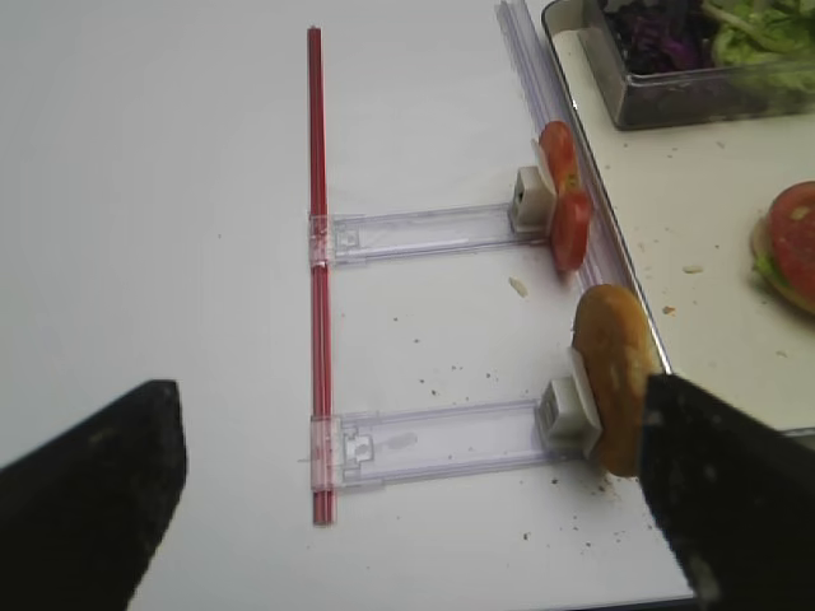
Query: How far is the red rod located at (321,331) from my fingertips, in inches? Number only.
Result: 10.1
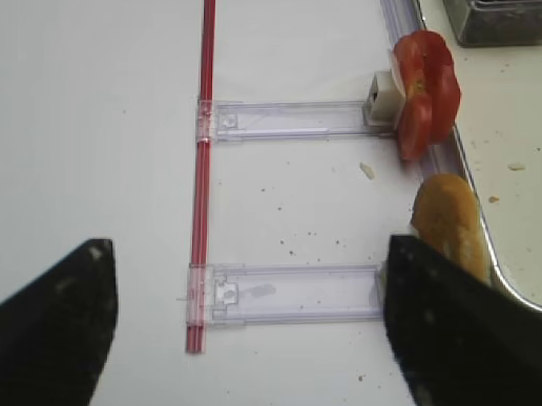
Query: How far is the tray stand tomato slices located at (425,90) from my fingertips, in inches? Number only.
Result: 10.6
